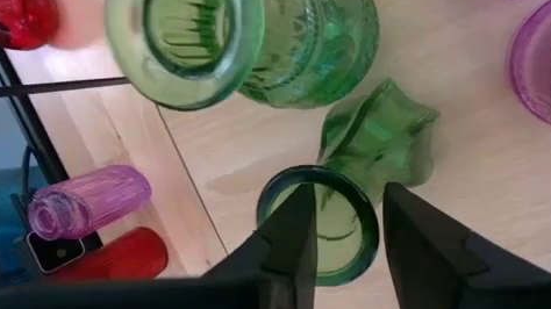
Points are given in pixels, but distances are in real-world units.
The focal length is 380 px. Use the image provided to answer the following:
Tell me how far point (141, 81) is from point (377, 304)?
264mm

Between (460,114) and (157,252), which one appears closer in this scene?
(460,114)

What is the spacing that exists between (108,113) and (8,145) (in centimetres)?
15.5

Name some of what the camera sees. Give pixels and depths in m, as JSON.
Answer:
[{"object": "small green vase", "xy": [336, 245], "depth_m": 0.111}, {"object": "shelf", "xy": [494, 153], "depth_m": 0.195}]

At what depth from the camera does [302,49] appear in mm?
129

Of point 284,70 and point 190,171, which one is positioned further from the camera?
point 190,171

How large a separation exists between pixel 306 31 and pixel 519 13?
0.402 feet

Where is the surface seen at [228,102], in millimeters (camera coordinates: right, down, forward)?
(-31, -35, 256)

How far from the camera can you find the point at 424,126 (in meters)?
0.19

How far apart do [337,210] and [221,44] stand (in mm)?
57

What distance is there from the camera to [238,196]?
27.2 centimetres

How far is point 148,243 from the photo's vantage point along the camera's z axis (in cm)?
36.9

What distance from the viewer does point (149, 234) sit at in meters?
0.38

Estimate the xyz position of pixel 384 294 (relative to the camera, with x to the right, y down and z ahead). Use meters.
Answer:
(0.085, 0.109, 0.293)

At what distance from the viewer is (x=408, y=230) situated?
3.08 inches

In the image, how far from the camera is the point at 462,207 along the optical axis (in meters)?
0.21

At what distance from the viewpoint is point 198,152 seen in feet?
0.91
